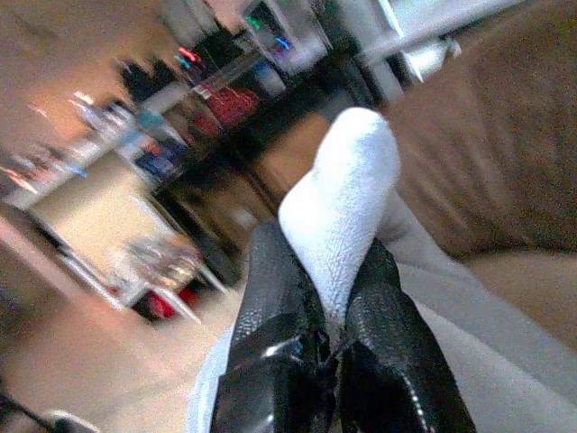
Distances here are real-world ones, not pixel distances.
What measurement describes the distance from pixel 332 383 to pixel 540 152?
609 millimetres

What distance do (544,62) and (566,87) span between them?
1.92 inches

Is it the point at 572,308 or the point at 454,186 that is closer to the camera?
the point at 572,308

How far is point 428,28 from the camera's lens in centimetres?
85.7

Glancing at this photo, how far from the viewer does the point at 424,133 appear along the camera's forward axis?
640 mm

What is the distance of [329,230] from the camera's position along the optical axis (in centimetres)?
6.8

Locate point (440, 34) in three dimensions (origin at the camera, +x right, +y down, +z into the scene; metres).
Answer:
(0.337, -0.395, 0.801)

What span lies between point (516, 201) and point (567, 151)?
0.111m

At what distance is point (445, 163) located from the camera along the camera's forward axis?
63.1 centimetres

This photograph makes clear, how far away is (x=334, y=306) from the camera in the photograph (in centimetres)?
6.7

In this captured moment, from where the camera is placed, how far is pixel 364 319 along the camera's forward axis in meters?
0.060

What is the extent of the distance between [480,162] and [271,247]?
628 millimetres

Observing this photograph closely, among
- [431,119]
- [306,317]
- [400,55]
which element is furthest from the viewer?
[400,55]

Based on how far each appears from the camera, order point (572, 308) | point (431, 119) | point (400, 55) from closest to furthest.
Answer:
point (572, 308) → point (431, 119) → point (400, 55)

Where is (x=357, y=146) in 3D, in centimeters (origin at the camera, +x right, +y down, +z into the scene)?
(1.3, -1.2, 6.7)

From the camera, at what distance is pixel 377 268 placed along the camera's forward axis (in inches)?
2.70

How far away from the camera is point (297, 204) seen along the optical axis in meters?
0.074

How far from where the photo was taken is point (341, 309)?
67 millimetres

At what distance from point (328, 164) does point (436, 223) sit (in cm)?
64.9

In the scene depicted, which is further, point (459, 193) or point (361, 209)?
point (459, 193)

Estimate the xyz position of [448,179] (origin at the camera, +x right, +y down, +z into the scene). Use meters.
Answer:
(0.280, -0.058, 0.636)

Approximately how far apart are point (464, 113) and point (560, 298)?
0.315 m

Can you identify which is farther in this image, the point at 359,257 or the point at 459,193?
the point at 459,193
